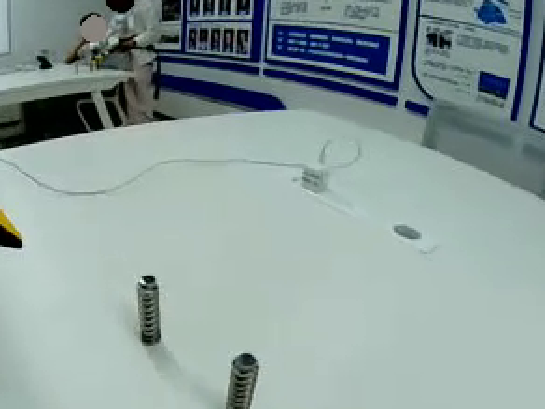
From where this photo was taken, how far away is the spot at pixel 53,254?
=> Depth: 37.0 cm.
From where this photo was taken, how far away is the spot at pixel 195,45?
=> Depth: 366.2 cm.
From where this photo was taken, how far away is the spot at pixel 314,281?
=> Depth: 39.3 cm.
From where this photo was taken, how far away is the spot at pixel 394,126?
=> Depth: 240.7 cm.
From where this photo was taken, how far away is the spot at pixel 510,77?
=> Depth: 177.1 cm.
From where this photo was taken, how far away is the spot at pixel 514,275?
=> Depth: 46.3 cm.
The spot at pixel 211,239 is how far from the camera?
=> The spot at pixel 211,239 sits about 44.5 cm away.
